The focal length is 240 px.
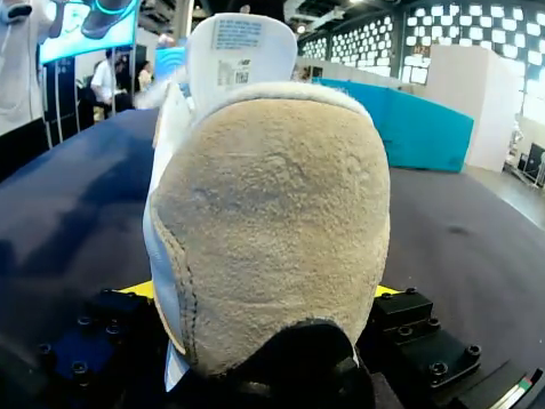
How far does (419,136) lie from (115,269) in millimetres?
490

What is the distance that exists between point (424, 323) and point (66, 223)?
0.885 feet

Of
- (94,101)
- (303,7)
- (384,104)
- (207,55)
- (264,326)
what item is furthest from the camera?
(303,7)

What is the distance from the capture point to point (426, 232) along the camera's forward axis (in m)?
0.222

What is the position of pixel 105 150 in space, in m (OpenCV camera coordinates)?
(-0.294, -0.092, 0.343)

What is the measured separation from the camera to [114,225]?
179 millimetres

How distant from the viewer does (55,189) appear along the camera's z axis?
212 millimetres

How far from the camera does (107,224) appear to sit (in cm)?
17.8

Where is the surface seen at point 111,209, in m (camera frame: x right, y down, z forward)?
(-0.158, 0.007, 0.199)

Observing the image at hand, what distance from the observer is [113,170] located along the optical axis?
275mm

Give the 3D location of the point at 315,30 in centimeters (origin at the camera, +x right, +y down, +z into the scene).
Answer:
(150.7, -565.2, 627.5)

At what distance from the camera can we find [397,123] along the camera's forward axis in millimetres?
361

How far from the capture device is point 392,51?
17.256 feet

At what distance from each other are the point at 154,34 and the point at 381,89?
20.697 feet

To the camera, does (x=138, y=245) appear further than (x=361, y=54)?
No

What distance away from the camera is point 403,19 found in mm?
4578

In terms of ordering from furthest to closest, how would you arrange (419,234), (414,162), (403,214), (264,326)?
(414,162), (403,214), (419,234), (264,326)

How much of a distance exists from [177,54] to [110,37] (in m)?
1.370

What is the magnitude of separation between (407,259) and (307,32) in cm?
835.9

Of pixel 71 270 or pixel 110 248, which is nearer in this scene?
pixel 71 270

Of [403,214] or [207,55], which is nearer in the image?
[207,55]

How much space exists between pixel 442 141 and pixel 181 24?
19.638 feet

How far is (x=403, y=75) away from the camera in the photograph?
5.253m
